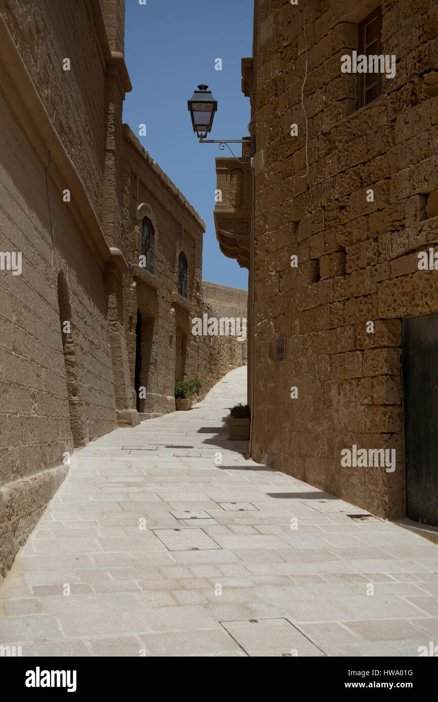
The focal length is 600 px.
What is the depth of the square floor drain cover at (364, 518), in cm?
510.5
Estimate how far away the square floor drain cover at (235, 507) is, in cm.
518.4
